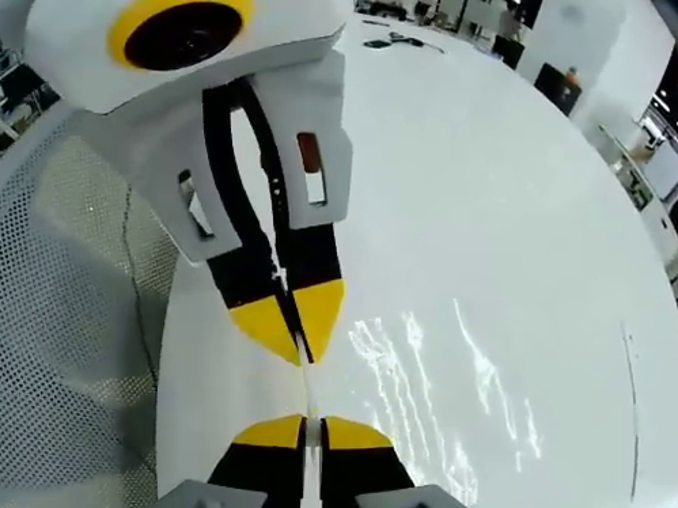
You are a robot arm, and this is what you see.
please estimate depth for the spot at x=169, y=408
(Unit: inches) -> The camera is 5.9 in from the spot at x=169, y=408.
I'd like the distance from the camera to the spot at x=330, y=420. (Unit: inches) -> That's 3.8 in.
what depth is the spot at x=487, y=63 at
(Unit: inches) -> Roughly 36.2 in.
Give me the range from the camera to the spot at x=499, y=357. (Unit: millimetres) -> Depth: 211 mm.
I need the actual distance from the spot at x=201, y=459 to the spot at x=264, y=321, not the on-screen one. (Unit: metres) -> It's about 0.121 m.
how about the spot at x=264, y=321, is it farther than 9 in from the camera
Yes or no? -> No.
